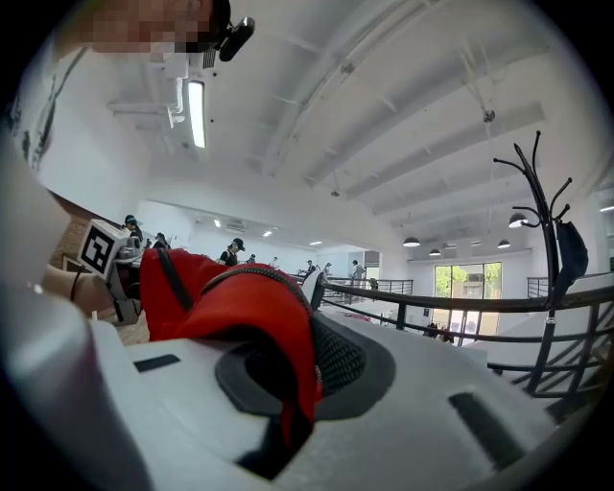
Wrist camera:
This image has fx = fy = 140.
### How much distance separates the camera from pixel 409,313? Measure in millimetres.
~6792 millimetres.

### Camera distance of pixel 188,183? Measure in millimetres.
~2677 millimetres.

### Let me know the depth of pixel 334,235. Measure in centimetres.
~468.5 centimetres.

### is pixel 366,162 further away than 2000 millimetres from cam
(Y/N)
Y.

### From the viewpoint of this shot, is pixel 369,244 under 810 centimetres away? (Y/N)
Y.

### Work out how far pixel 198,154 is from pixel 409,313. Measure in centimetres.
~1120.1 centimetres.

